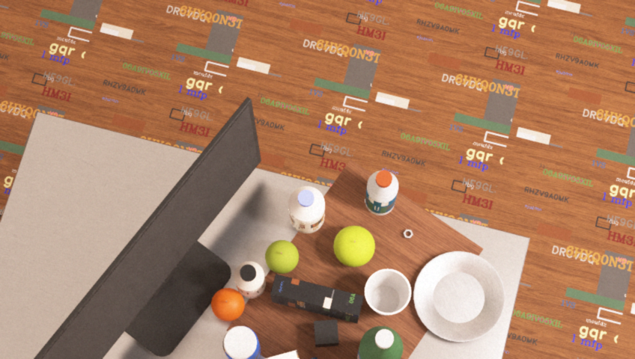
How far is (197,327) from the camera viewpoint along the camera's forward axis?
244.1cm

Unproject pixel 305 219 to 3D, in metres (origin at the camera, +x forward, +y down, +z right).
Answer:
(2.384, 0.074, -0.023)

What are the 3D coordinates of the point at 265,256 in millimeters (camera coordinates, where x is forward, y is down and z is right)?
(2437, 147, -99)

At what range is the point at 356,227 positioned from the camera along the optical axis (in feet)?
7.967

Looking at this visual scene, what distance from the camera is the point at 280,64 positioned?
3.275 m

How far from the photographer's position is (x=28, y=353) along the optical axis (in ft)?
7.967

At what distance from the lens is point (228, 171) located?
226.4 cm

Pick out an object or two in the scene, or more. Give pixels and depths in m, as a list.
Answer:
- monitor (165, 258): 2.270 m
- plate (459, 296): 2.450 m

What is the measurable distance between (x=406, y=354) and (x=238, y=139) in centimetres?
55.6

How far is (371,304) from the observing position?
2410 mm

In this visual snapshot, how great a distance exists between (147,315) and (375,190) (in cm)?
49.5

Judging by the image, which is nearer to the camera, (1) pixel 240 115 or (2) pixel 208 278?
(1) pixel 240 115

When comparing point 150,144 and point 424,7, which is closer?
point 150,144

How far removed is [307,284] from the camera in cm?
236.6

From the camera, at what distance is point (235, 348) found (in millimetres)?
2313

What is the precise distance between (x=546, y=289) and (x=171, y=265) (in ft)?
3.716

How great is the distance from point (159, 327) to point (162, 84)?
986 mm

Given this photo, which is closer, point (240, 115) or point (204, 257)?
point (240, 115)
